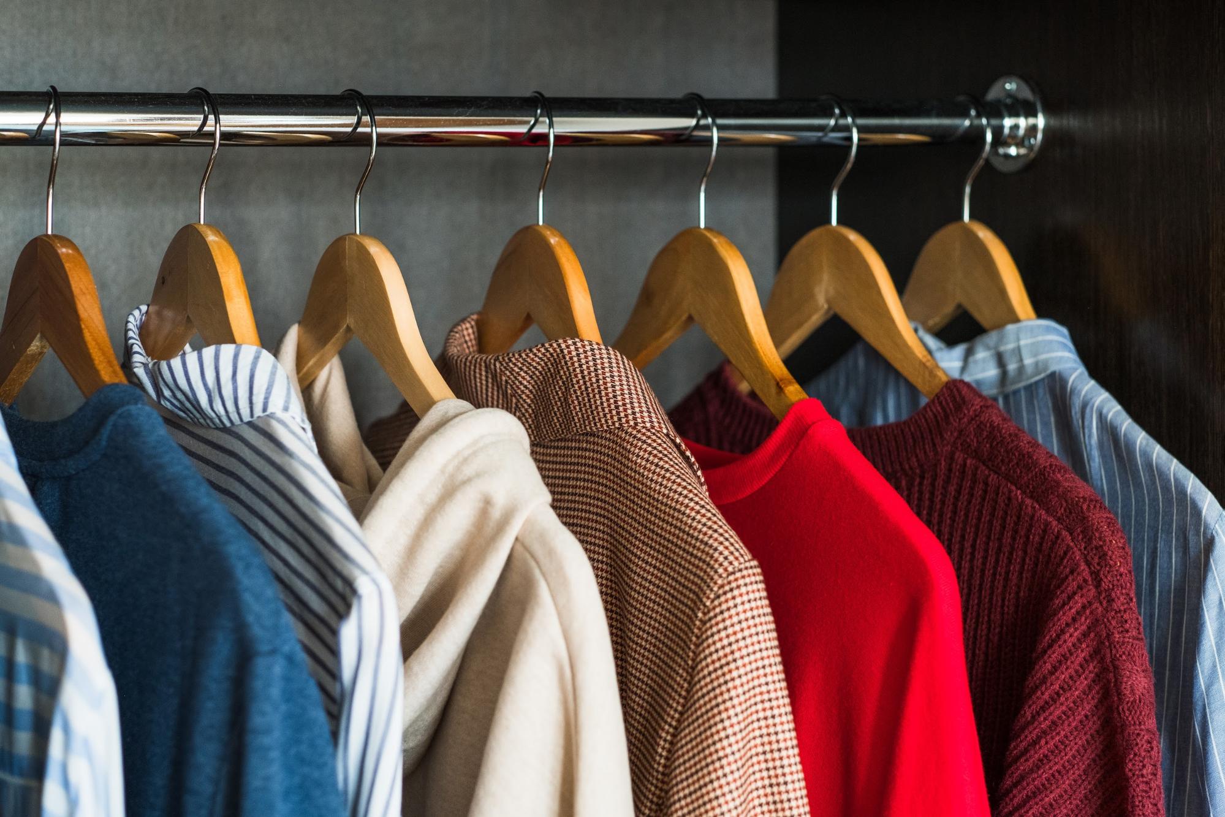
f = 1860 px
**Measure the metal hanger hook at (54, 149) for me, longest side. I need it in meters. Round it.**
0.08

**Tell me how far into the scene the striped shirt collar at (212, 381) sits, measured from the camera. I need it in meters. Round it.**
0.96

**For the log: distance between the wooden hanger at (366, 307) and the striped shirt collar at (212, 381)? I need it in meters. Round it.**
0.14

